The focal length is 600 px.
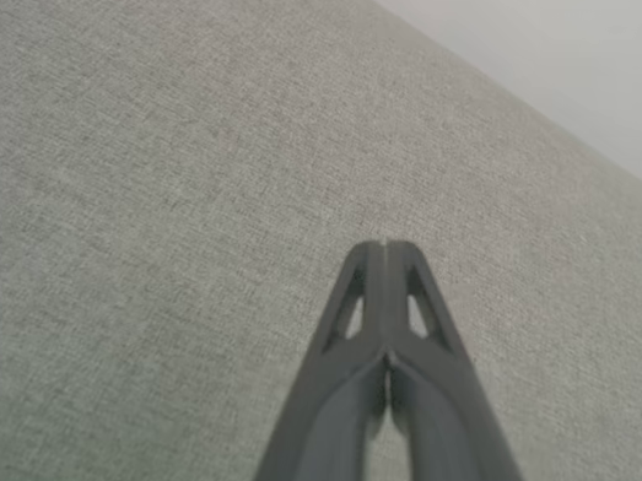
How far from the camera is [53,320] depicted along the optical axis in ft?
0.57

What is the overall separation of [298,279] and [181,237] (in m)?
0.04

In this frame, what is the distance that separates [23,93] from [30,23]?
38 millimetres

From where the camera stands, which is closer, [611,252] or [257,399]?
[257,399]

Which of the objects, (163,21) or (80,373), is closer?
(80,373)

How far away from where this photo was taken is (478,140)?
0.31 metres

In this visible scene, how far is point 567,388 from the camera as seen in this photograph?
0.760ft

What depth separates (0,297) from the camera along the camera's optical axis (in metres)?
0.17

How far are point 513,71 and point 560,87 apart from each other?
0.06 metres

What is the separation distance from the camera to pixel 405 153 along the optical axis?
10.82 inches

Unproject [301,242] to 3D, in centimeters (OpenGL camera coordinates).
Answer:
(-0.7, 0.0, -22.0)

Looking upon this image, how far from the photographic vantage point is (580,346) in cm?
24.6

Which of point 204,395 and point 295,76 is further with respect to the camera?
point 295,76

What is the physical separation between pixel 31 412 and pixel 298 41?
20.4 centimetres

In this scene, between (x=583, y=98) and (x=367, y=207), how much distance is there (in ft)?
1.62

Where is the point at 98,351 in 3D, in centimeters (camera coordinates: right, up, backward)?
(-5.9, -2.9, -17.5)

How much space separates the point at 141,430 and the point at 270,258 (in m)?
0.07

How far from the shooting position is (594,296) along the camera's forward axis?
26.9 centimetres

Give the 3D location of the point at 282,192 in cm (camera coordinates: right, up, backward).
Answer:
(-1.4, 1.9, -22.9)

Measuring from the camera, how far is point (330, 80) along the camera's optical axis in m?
0.29

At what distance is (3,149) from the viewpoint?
0.19m
